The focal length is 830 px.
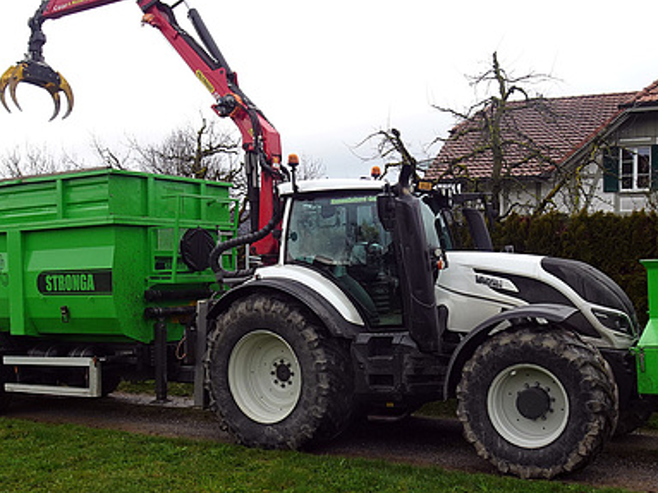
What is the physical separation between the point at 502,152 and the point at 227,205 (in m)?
5.34

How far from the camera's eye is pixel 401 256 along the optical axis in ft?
22.9

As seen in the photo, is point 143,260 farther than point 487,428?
Yes

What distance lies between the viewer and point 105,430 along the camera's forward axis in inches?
348

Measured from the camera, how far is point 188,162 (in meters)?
22.7

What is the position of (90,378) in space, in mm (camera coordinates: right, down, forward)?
(-2597, 1437, 9128)

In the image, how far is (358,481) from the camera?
20.7 feet

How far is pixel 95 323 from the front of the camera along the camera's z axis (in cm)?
898

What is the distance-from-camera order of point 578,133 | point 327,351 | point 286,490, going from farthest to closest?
point 578,133, point 327,351, point 286,490

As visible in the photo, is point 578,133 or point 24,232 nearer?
point 24,232

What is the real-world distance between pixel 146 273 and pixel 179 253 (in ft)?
1.45

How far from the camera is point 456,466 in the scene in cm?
702

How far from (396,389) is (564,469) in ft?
5.13

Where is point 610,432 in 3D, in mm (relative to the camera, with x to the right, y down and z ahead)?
(2060, 1355, 6072)

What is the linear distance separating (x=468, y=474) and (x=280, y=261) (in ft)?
8.65

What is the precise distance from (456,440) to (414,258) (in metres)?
2.16

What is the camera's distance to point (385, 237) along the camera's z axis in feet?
24.1

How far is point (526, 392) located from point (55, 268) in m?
5.36

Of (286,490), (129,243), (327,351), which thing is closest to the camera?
(286,490)

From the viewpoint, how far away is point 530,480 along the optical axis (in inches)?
246

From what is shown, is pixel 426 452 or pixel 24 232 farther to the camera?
pixel 24 232

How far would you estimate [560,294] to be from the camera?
22.1 feet

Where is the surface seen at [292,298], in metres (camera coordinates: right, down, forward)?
(-0.32, 0.46, 7.51)
